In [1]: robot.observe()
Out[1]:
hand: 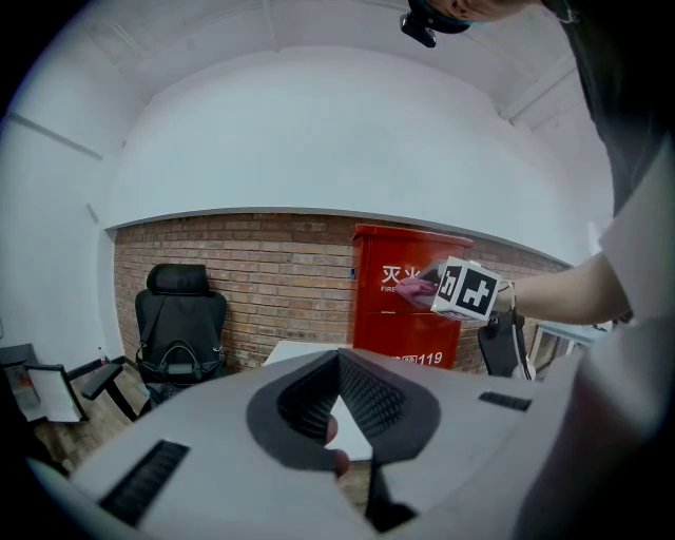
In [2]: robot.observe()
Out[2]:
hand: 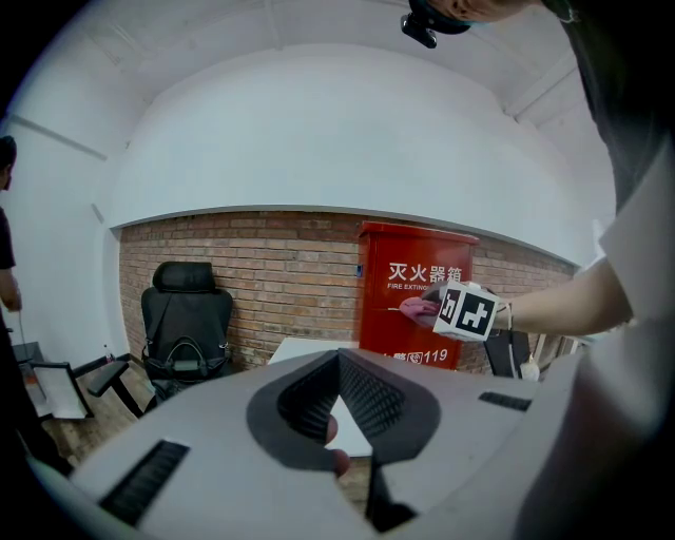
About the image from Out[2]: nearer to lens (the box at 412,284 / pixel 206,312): the box at 412,284
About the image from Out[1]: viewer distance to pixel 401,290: 36.3 centimeters
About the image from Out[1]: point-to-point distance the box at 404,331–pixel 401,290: 12.5 centimeters
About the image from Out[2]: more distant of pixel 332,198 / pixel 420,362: pixel 332,198
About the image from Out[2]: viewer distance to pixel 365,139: 68.1 centimeters
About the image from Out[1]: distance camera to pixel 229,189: 67.2 centimeters
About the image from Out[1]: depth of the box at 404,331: 39.4 centimeters
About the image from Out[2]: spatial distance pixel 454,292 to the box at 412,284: 18.8 centimeters
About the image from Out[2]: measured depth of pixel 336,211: 74.0 centimeters
